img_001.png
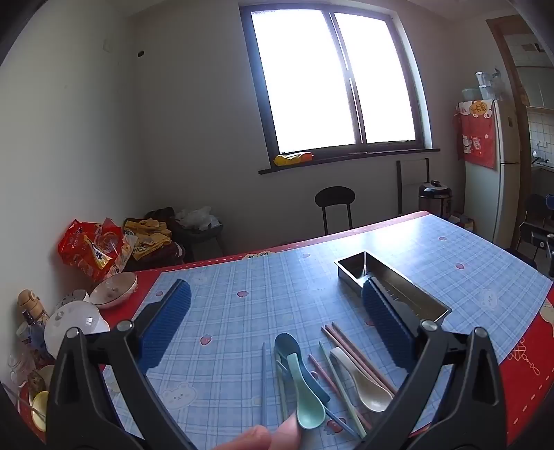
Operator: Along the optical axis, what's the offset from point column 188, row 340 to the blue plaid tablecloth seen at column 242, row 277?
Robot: That's about 21.2 centimetres.
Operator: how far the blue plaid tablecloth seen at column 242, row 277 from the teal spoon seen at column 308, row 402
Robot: Roughly 40.4 centimetres in a straight line.
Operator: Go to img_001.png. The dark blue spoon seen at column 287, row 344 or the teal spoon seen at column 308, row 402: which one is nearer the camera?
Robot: It's the teal spoon.
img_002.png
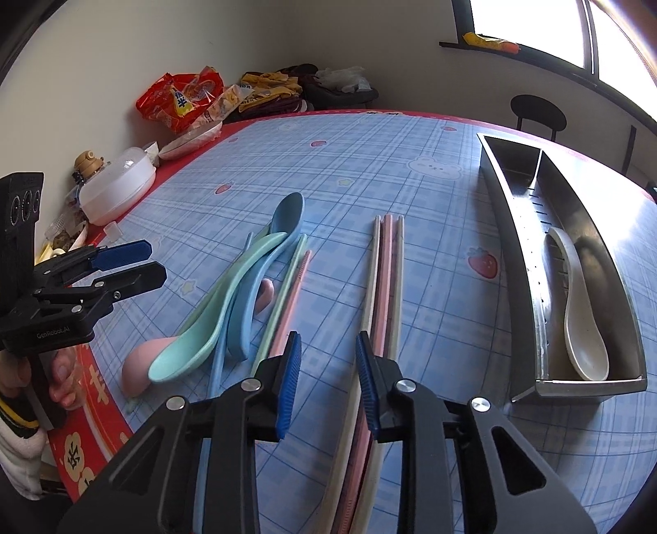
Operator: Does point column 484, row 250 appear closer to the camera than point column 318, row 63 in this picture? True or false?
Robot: True.
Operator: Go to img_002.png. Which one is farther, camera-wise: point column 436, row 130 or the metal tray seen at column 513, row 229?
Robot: Point column 436, row 130 is farther.
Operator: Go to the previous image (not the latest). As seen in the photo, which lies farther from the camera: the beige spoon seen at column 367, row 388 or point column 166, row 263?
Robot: Looks like point column 166, row 263.
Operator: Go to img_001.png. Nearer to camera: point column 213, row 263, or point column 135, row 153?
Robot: It looks like point column 213, row 263 is nearer.
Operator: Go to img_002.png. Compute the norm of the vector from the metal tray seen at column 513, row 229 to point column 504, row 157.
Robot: ~17.5 centimetres
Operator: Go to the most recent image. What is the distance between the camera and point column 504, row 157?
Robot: It's about 22.7 centimetres away.
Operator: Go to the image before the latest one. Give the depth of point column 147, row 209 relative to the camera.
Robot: It's about 118.1 centimetres away.
